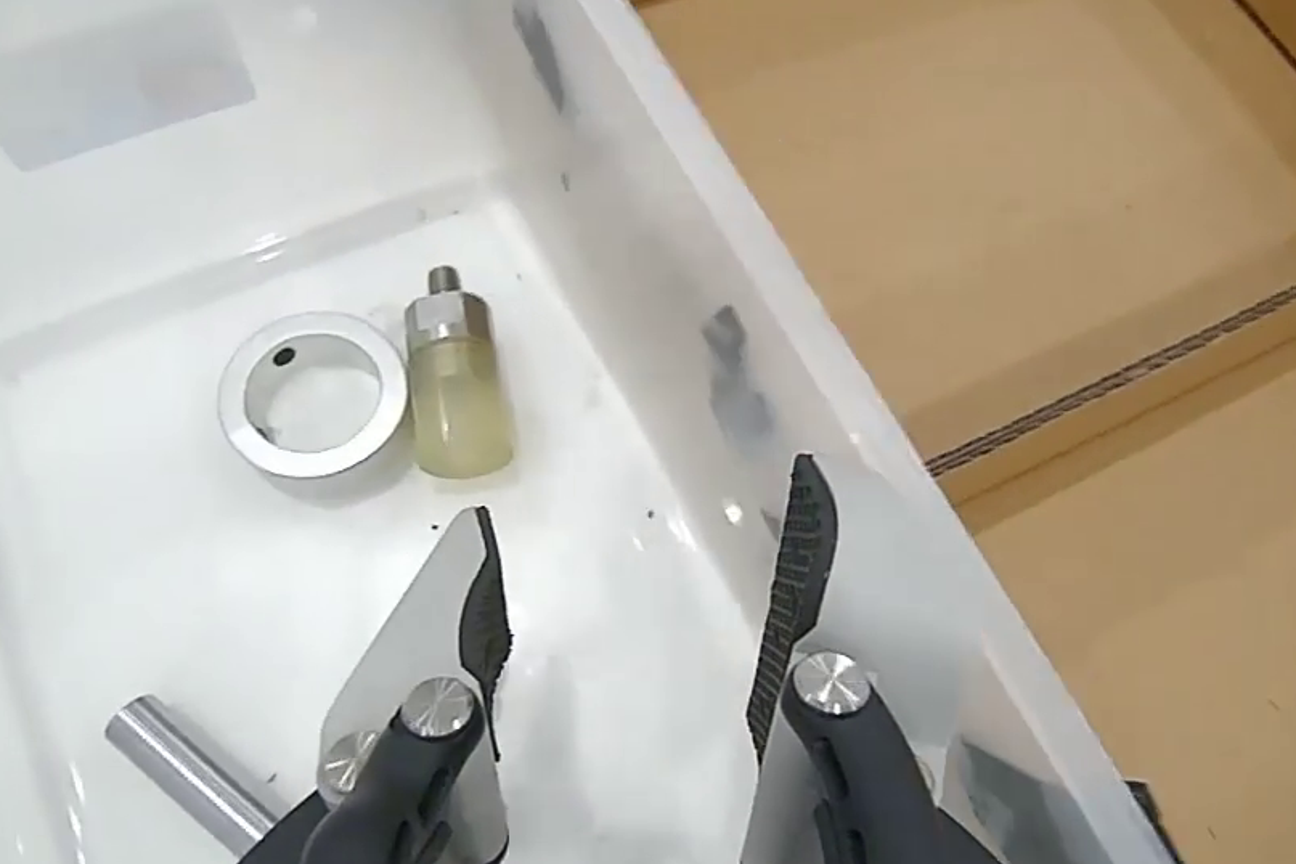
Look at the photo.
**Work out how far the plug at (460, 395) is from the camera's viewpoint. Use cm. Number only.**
20.2

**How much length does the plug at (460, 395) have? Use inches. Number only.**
2.4

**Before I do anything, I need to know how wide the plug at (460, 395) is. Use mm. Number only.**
22

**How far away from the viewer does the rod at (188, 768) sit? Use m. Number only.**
0.179

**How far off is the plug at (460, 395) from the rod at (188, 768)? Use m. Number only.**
0.107

